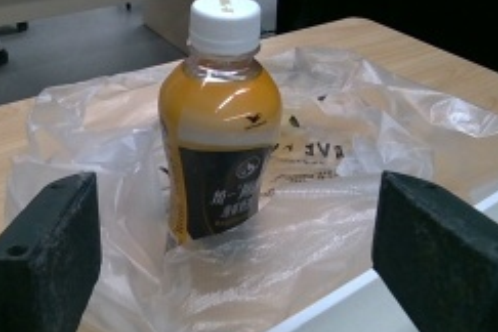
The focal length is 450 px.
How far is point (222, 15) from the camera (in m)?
0.177
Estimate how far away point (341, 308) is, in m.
0.182
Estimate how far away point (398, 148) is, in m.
0.323
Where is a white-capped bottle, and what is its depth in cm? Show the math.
Location: (220, 126)
Opposite edges: (161, 123), (282, 112)
Size in pixels = sqrt((282 - 161)**2 + (123 - 112)**2) = 121 px
Real size ~ 5.5 cm
Distance from the camera = focal length * real size / size in pixels = 450 * 5.5 / 121 = 20.5 cm
